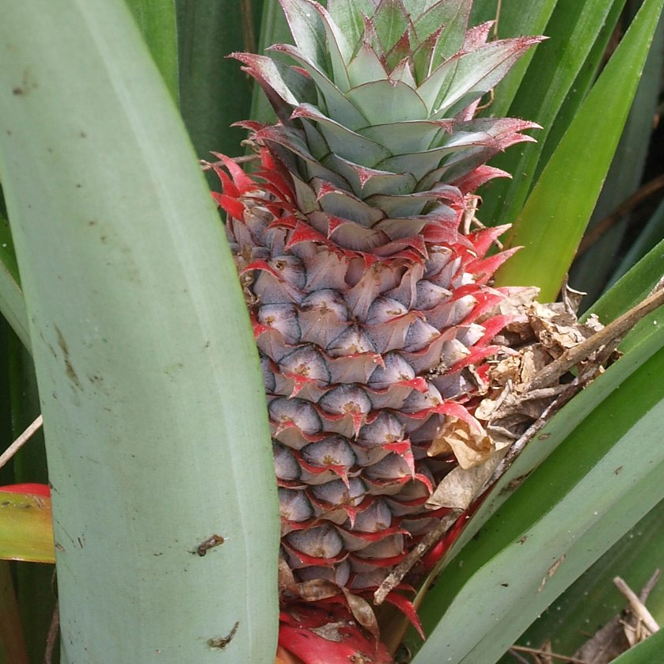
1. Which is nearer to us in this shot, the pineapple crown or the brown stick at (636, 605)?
pineapple crown
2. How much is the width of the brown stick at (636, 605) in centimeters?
0.4
